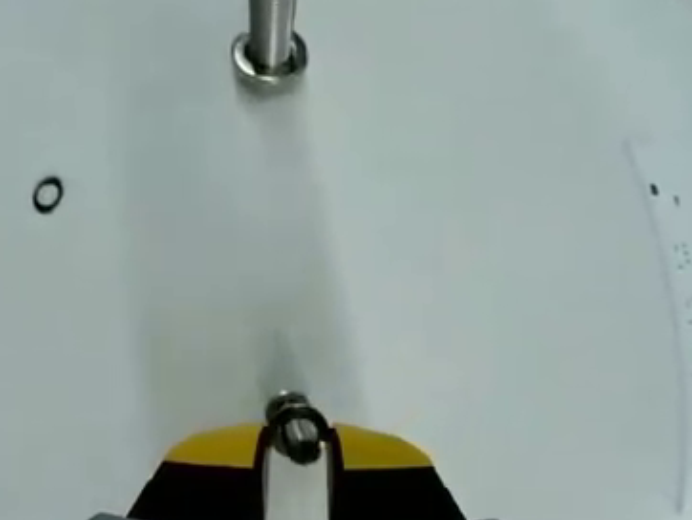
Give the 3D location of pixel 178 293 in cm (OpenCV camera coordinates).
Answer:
(-6.9, 1.4, 15.7)

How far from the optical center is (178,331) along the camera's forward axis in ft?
0.51

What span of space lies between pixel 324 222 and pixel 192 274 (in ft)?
0.20

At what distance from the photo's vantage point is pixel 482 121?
20.6 cm

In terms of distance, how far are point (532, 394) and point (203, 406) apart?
154 mm

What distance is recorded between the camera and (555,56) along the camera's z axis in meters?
0.24

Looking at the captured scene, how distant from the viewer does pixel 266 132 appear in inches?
7.08

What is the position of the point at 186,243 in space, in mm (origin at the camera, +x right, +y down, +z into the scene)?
(-67, -7, 162)

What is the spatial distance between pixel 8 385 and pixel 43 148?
11.9 centimetres

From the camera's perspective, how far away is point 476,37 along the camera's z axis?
0.22 metres

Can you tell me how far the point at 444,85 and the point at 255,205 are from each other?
125 millimetres

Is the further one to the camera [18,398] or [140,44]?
[140,44]

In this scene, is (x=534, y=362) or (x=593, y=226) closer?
(x=534, y=362)

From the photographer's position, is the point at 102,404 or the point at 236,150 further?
the point at 236,150

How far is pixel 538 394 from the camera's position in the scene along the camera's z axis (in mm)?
181

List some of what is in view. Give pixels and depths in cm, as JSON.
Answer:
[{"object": "small bolt", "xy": [297, 421], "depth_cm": 12.5}]

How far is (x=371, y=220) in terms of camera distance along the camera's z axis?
18.1 cm

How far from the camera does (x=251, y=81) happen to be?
0.17m
